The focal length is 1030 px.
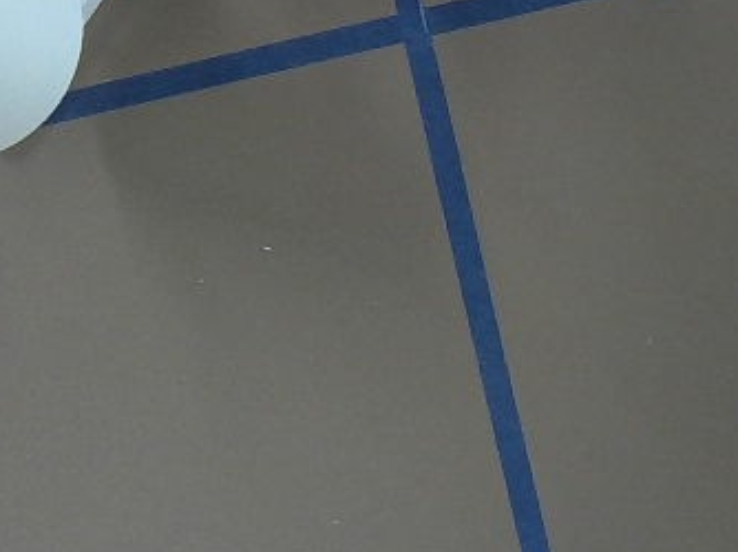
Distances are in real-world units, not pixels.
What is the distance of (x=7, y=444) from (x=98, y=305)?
0.195 feet

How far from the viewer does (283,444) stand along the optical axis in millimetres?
368

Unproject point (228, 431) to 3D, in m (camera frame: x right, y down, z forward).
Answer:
(-0.049, 0.054, 0.368)

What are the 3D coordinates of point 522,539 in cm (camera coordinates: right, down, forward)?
(5.4, 9.3, 37.0)

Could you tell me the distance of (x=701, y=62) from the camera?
1.140 ft

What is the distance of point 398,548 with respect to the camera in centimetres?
37.1

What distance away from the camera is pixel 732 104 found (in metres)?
0.349

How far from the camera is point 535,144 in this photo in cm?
35.2

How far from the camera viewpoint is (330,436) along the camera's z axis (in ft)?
1.204

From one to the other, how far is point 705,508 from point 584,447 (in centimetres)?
4.8

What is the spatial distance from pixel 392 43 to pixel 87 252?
0.423 ft

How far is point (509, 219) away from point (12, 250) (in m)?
0.174

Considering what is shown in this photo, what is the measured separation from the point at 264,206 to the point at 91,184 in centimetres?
6.1

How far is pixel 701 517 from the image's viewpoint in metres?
0.367

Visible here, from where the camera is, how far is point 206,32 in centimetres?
35.0

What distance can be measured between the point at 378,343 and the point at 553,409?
2.57 inches

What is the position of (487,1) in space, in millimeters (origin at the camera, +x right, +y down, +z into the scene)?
(41, -95, 347)

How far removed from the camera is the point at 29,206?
1.179 ft
